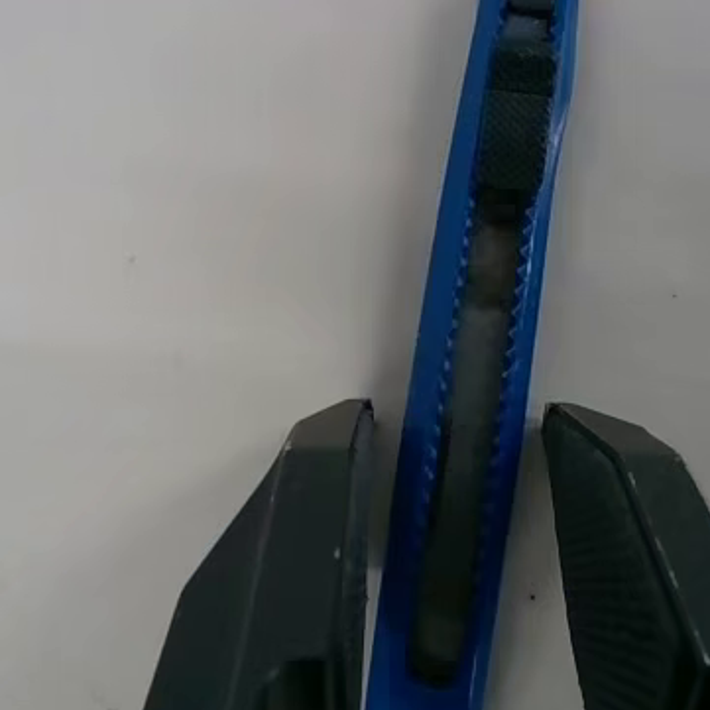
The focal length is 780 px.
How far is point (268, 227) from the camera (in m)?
0.117
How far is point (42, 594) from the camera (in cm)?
10.6
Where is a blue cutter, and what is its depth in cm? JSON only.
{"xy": [480, 299], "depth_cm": 10.1}
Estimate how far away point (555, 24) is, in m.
0.107
